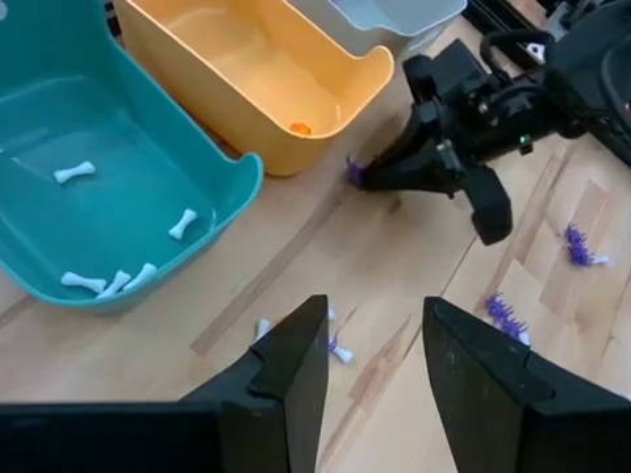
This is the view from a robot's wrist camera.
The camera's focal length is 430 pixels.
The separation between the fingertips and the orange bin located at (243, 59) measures 35.4 cm.
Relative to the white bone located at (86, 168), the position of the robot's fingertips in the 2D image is lower.
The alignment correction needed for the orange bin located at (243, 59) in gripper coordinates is 10.0 cm to the left and 7.9 cm up.
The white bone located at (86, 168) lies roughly 27.4 cm from the fingertips.
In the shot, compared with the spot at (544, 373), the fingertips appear higher.
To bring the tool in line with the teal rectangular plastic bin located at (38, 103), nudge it left.
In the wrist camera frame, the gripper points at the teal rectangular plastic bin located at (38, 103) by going up.
